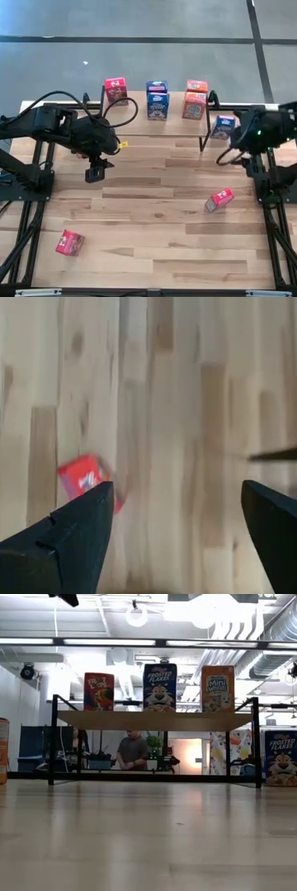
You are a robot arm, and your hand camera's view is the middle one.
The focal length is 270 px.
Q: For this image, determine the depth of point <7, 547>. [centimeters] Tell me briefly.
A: Point <7, 547> sits 6.1 cm from the camera.
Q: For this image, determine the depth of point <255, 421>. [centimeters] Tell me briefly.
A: Point <255, 421> sits 42.6 cm from the camera.
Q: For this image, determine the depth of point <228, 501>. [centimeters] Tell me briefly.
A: Point <228, 501> sits 41.3 cm from the camera.
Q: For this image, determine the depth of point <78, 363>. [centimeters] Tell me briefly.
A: Point <78, 363> sits 43.0 cm from the camera.
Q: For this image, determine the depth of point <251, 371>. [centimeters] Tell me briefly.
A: Point <251, 371> sits 43.3 cm from the camera.
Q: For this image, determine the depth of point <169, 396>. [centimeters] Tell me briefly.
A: Point <169, 396> sits 42.8 cm from the camera.
